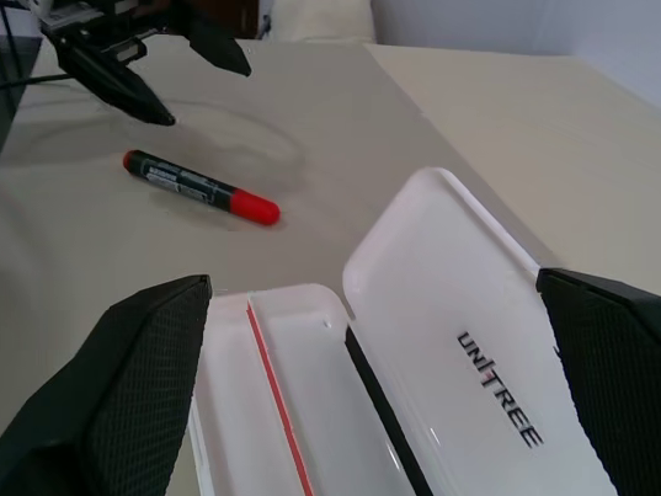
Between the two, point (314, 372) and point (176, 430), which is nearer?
point (176, 430)

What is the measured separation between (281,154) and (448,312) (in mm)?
245

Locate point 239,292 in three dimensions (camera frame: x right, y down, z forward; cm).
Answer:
(-4.9, 2.4, 26.3)

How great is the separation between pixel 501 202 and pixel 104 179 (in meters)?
0.30

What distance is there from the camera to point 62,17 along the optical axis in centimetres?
26.9

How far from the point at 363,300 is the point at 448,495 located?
92 mm

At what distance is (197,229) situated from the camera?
30.5 cm

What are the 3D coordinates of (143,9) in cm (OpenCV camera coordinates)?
(-11.4, -14.6, 29.5)

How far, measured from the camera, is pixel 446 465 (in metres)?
0.18

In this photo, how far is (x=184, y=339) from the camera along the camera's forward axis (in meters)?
0.09

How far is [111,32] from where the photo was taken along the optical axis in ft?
0.94

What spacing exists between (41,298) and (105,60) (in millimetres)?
134

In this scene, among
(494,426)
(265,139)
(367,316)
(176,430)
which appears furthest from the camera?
(265,139)

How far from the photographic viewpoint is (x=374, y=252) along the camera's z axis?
0.764 feet

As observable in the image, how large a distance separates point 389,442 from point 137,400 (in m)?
0.17

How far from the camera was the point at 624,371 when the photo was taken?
0.07 meters

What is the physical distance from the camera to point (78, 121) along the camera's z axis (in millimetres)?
386

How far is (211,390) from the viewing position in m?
0.23

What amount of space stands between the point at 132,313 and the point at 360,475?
0.530 ft

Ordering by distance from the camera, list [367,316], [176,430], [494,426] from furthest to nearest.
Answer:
[367,316], [494,426], [176,430]

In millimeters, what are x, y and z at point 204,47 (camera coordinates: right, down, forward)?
(-83, -133, 320)

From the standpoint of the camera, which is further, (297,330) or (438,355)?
(297,330)

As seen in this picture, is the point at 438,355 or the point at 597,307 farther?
the point at 438,355
